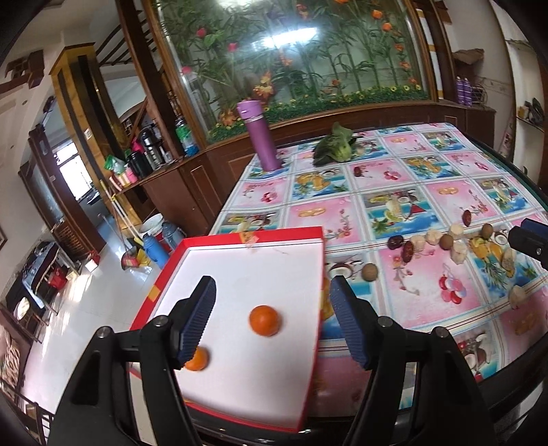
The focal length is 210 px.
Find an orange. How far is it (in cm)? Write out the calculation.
Location: (265, 321)
Edge pixels: (248, 316), (280, 324)
Size in the image = √((280 - 248)² + (324 - 316)²) = 33 px
True size ≈ 3.4 cm
Depth = focal length × true size / size in the image = 210 × 3.4 / 33 = 21.6 cm
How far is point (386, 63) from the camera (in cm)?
97.5
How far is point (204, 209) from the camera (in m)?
1.633
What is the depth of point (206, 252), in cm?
37.2
